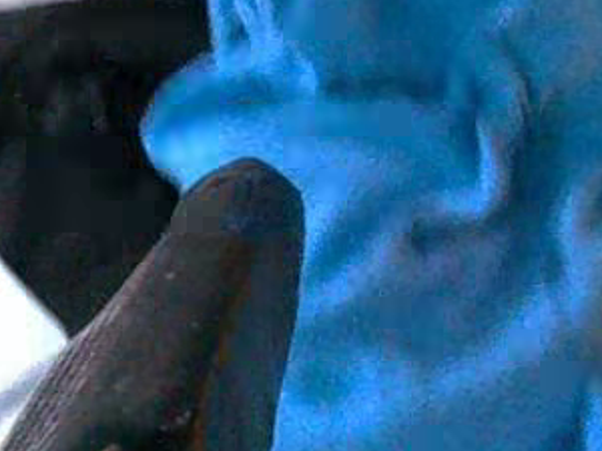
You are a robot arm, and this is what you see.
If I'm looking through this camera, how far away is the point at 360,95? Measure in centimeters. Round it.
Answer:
20 cm.
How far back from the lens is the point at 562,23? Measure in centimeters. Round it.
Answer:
18 cm.
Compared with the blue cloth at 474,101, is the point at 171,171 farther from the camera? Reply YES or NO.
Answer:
YES.
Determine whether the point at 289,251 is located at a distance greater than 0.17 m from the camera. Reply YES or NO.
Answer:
NO.
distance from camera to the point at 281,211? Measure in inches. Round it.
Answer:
4 in.
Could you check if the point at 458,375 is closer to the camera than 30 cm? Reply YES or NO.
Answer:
YES.
